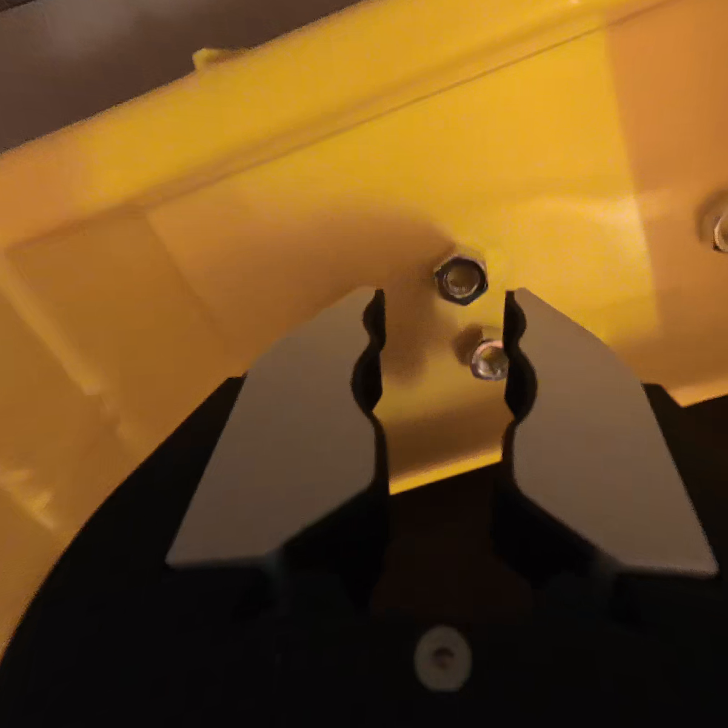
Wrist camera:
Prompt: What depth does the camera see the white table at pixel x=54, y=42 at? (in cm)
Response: Close to 13.7 cm.

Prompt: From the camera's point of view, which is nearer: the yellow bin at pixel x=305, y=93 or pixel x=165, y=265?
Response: That would be the yellow bin at pixel x=305, y=93.

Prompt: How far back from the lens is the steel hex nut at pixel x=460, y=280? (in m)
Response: The depth is 0.153 m.

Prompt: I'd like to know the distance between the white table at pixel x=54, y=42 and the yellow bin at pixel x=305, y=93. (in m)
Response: My estimate is 0.091 m.

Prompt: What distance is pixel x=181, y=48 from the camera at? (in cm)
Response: Estimated at 13.3 cm.

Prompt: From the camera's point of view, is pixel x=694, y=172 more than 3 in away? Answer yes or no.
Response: yes

